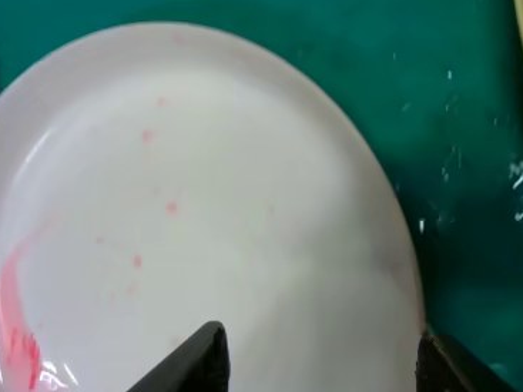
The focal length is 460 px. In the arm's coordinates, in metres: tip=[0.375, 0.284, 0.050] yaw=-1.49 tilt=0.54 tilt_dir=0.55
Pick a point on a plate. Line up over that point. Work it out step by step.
Plate: pixel (168, 201)
Spot straight below the gripper: (366, 297)
Error right in the image ≈ -0.073 m
Error up in the image ≈ 0.030 m
Image right, in the arm's axes = (cos(yaw), sin(yaw)) = (cos(-1.49), sin(-1.49)) = (0.081, -0.997)
Image up, in the arm's axes = (-sin(yaw), cos(yaw)) = (0.997, 0.081)
Move = error right × image right + error up × image up = -0.073 × (0.081, -0.997) + 0.030 × (0.997, 0.081) = (0.024, 0.075) m
Target = tip + move = (0.375, 0.284) + (0.024, 0.075) = (0.399, 0.359) m
Length of the move = √(0.024² + 0.075²) = 0.079 m
Lined up already (within 0.02 m)? 0.079 ≥ 0.02, so no
